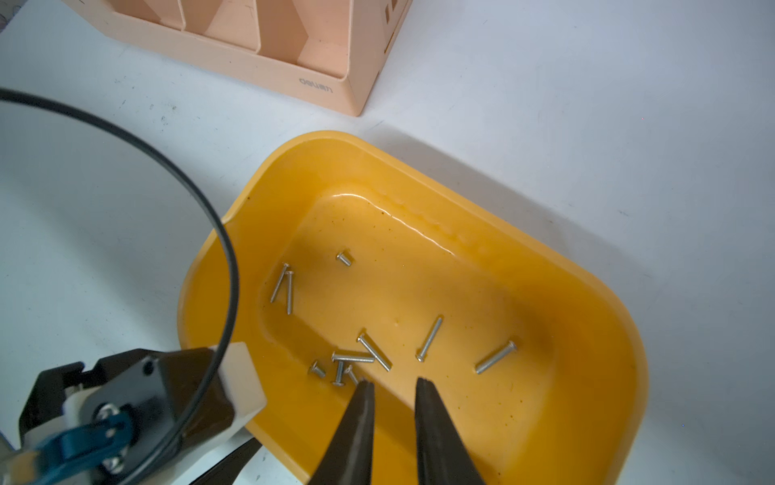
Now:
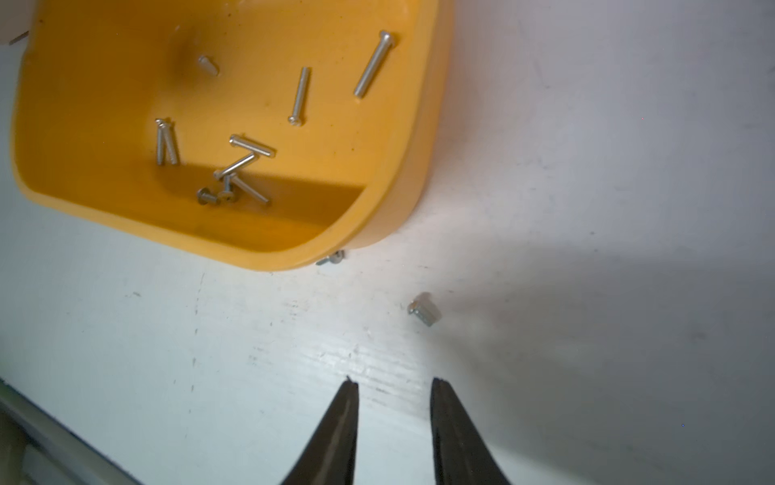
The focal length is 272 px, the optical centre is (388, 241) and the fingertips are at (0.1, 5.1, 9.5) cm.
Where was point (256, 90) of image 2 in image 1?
[389, 300]
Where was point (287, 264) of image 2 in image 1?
out of view
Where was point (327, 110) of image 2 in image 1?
[447, 362]
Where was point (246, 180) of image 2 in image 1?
[355, 372]
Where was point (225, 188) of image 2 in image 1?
[338, 376]
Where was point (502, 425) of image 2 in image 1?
out of view
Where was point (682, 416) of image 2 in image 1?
out of view
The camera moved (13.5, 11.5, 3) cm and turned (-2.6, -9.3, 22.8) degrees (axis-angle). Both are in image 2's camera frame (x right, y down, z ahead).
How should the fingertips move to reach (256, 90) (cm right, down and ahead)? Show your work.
Match in image 1: (389, 300)
Lens distortion: small
Corrected for the turn = (389, 300) rotated by (2.6, 9.3, -22.8) degrees = (453, 275)
Parallax in x = 453 − 256 = 197 px
Pixels from centre = 453 − 388 = 65 px
Depth = (focal length × move right − pixels from centre × move ahead) / parallax = (272 × 13.5 − 65 × 3) / 197 = (3672 − 195) / 197 = 3477 / 197 = 17.6 cm
Right of the camera ≈ -8.6 cm
Down from the camera ≈ -9.0 cm
From the fingertips = (right, down, depth) − fingertips = (-8.6, -9.0, 17.6) − (0.1, 5.1, 9.5) = (-8.7, -14.1, 8.1) cm
Between the fingers? no
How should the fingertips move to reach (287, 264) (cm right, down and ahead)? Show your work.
Match in image 1: out of view, so can't triangulate
Estimated depth ≈ 8.3 cm
Right of the camera = (x − centre x) × depth / focal length = (287 − 388) × 8.3 / 272 = -3.1 cm
Down from the camera = (y − centre y) × depth / focal length = (264 − 241) × 8.3 / 272 = 0.7 cm
From the fingertips = (right, down, depth) − fingertips = (-3.1, 0.7, 8.3) − (0.1, 5.1, 9.5) = (-3.2, -4.4, -1.2) cm
Between the fingers? no
